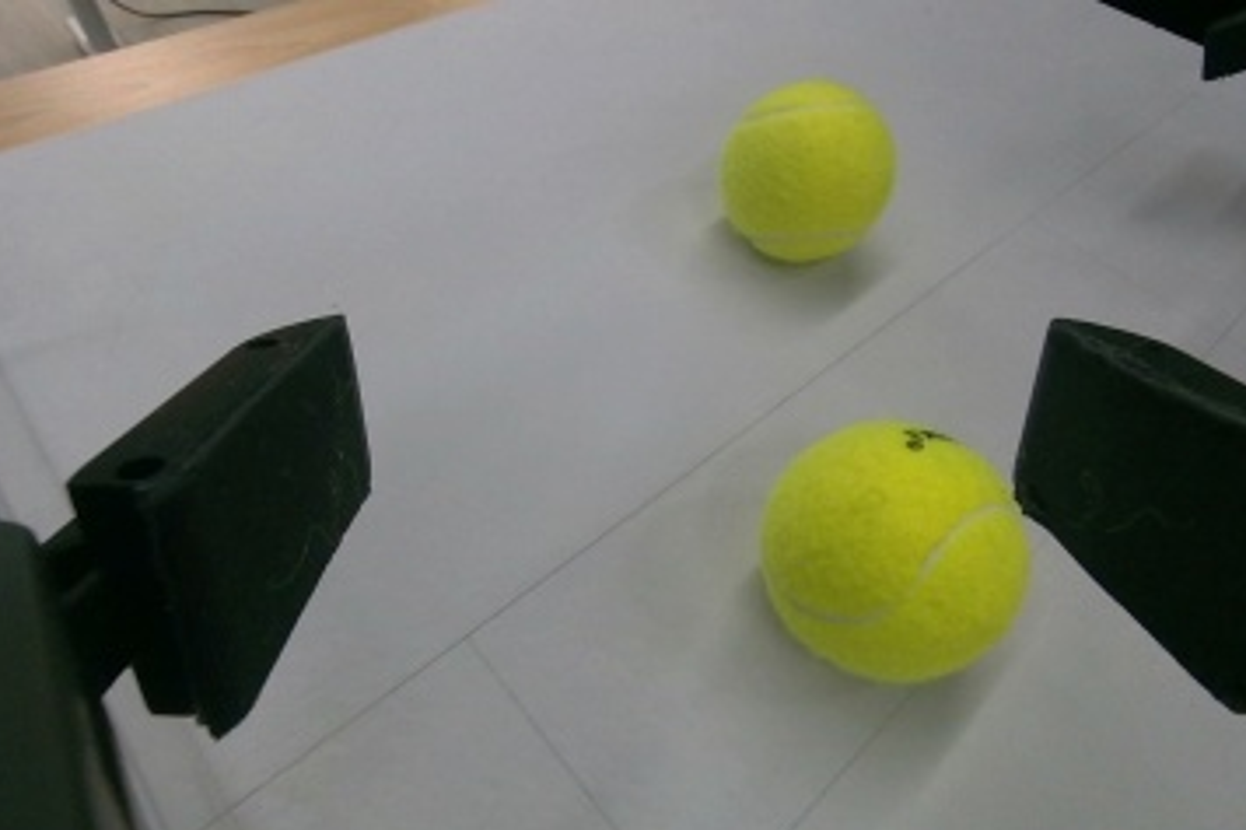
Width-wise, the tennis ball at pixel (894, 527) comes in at 2.4 inches.
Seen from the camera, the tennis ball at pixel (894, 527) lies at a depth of 6.7 inches.
